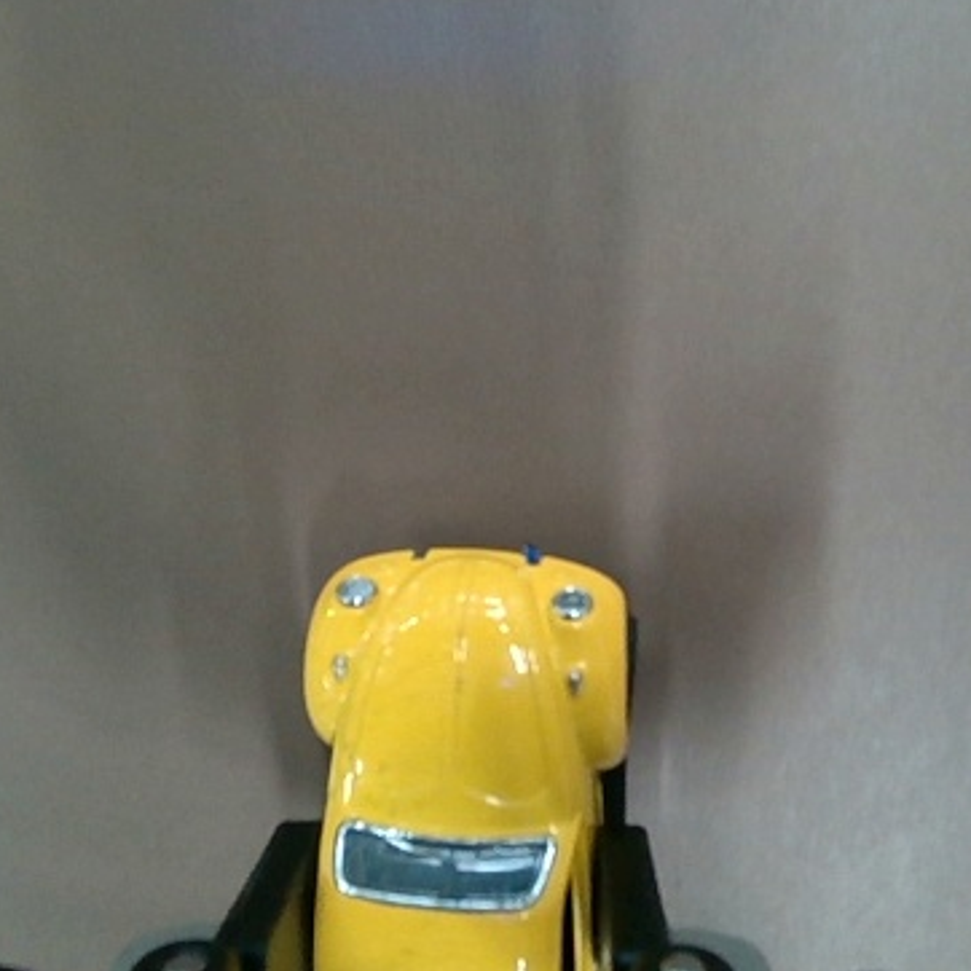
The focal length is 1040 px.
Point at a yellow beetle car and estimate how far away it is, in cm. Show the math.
Pixel: (462, 865)
Edges: (323, 846), (591, 846)
Apparent size = 591 - 323 = 268 px
Physical size ≈ 3.5 cm
Distance = focal length * physical size / apparent size = 1040 * 3.5 / 268 = 13.6 cm
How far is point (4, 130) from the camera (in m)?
0.148
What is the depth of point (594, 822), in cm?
14.4
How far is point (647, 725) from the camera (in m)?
0.156
